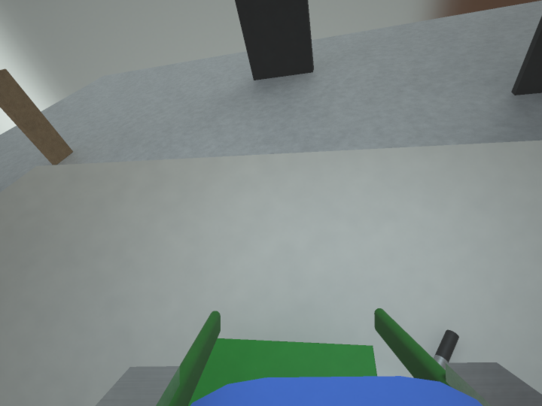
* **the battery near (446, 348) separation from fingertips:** 11.2 inches.
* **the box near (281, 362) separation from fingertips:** 7.2 inches.
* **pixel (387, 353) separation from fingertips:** 10.6 inches.
